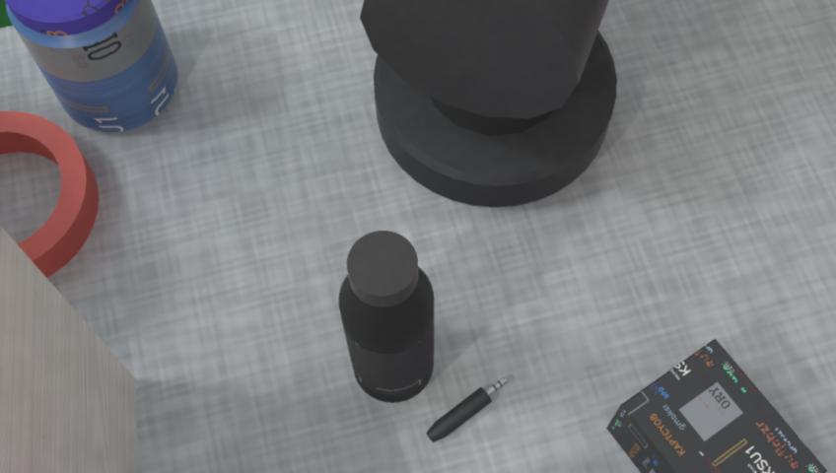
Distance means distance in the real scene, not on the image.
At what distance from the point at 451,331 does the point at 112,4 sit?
24.7cm

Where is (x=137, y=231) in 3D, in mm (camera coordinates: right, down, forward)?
(-161, -3, 596)

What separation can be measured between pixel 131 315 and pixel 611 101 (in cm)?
29.4

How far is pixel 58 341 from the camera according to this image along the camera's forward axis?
0.43 meters

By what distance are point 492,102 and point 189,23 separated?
240mm

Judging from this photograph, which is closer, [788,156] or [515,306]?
[515,306]

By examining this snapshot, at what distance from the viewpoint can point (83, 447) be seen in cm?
45.0

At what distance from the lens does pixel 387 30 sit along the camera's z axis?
0.49m

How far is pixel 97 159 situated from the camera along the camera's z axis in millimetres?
616

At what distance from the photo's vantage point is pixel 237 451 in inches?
21.33

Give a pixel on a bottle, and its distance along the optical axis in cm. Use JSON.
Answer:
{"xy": [387, 317], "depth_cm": 45.1}

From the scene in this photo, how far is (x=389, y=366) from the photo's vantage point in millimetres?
493

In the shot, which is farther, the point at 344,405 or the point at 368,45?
the point at 368,45

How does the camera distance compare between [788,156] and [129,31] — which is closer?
[129,31]

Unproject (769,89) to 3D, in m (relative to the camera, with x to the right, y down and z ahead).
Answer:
(0.213, -0.090, 0.631)

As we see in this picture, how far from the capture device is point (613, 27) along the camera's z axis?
65.1 cm

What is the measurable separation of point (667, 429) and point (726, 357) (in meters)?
0.05

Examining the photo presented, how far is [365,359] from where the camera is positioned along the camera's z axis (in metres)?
0.49
